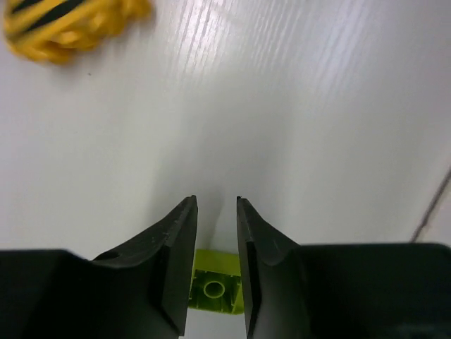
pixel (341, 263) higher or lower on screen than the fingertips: Lower.
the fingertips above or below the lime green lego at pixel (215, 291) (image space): Above.
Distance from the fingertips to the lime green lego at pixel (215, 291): 2.5 inches.
